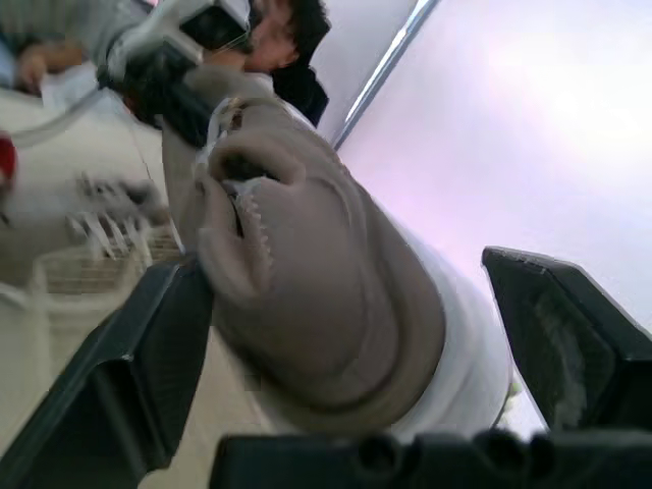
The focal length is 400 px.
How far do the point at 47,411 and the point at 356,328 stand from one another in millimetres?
60

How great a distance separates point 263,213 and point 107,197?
1.466 ft

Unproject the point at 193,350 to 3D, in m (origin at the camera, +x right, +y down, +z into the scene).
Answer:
(-0.027, 0.023, 0.082)

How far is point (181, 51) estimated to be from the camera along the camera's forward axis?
276 millimetres

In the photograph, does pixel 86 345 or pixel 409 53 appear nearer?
pixel 86 345

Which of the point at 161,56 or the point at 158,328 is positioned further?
the point at 161,56

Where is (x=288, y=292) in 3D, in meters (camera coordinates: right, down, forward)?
(-0.008, 0.011, 0.086)

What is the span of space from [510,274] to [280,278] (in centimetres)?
5.3

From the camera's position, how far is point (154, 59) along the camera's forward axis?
0.27 meters

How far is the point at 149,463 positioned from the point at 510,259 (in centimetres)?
8.7

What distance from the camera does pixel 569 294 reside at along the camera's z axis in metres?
0.07

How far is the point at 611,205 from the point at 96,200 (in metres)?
0.81

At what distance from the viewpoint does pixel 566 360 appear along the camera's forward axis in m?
0.07

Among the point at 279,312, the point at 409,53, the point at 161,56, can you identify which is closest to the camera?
the point at 279,312

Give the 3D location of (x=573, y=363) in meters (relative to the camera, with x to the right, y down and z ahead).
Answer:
(0.043, 0.022, 0.069)

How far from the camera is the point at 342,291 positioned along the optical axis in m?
0.09

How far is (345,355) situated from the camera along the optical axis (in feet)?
0.30

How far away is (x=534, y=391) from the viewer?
0.08 meters

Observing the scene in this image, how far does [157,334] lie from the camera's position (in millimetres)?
68

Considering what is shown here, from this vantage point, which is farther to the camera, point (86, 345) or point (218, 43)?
point (218, 43)

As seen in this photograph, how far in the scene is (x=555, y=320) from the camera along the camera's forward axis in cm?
7.3

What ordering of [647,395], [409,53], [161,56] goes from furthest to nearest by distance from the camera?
[409,53], [161,56], [647,395]
